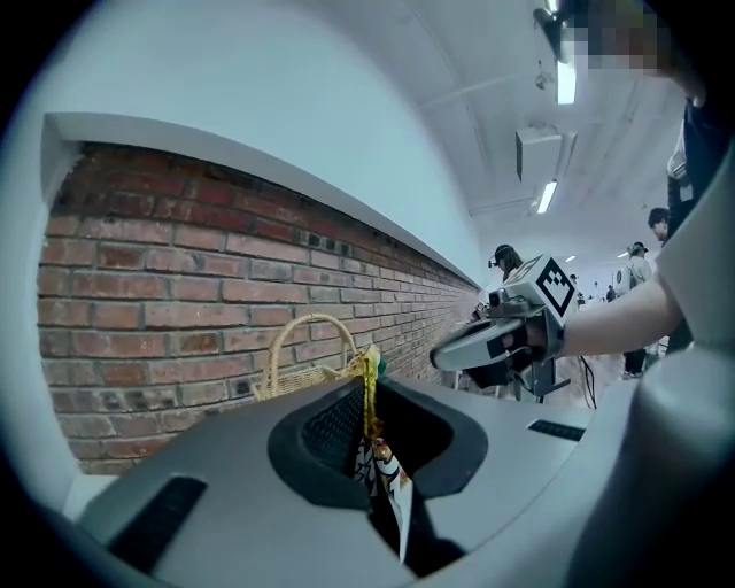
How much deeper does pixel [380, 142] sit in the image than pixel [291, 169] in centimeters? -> ~27.3 centimetres.
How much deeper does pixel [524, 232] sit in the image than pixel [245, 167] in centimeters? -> ~263.8 centimetres.
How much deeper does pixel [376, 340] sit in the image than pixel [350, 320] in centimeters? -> ~11.2 centimetres.
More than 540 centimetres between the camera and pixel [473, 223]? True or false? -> False.
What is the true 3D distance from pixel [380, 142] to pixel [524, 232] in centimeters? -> ~413.1 centimetres.
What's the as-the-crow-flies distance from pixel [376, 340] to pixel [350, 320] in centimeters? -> ~18.3 centimetres.
